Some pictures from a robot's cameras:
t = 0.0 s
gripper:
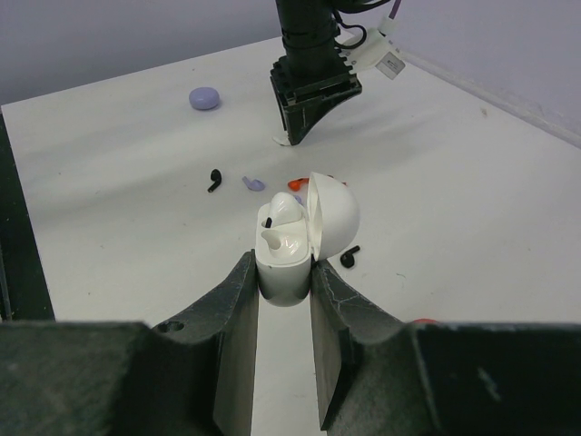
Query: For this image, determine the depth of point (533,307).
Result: ~343 mm
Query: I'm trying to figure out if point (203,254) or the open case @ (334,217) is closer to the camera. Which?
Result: The open case @ (334,217)
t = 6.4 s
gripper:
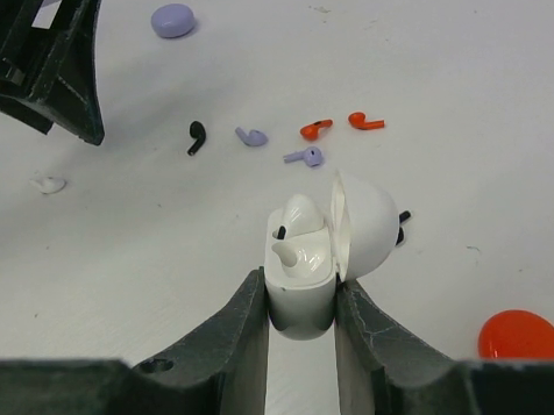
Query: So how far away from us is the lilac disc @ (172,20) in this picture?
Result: ~523 mm
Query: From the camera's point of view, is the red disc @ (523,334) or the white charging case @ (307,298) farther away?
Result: The red disc
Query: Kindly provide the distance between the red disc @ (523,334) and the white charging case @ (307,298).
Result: ~196 mm
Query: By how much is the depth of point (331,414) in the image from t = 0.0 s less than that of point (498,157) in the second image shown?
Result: 280 mm
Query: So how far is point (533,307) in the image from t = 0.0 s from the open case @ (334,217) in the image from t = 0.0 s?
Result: ~328 mm
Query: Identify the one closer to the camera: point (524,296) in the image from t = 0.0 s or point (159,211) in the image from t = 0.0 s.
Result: Point (524,296) in the image from t = 0.0 s
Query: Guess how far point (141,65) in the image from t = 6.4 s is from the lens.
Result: ~505 mm
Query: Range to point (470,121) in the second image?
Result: ~392 mm
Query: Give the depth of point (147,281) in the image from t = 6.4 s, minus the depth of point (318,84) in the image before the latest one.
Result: -76 mm
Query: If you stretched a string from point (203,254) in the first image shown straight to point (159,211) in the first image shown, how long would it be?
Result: ~89 mm
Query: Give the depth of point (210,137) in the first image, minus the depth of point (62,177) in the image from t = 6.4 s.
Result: 108 mm
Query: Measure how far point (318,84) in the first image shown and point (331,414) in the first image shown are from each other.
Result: ~384 mm
